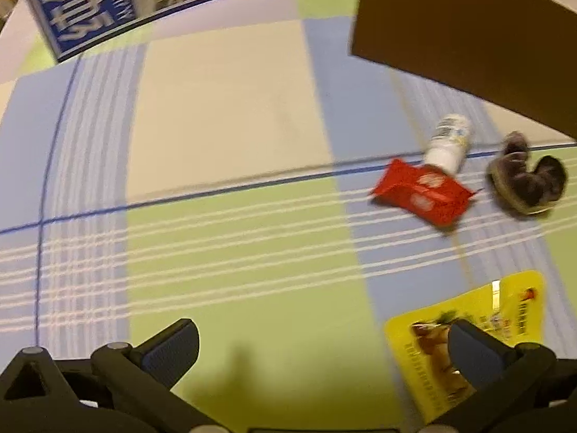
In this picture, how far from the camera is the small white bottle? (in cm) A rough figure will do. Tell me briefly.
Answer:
The camera is 26 cm from the small white bottle.
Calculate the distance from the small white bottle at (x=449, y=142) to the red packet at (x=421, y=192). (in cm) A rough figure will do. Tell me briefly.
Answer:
Around 5 cm, point to point.
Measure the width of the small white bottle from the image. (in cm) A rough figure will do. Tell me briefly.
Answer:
Around 3 cm across.
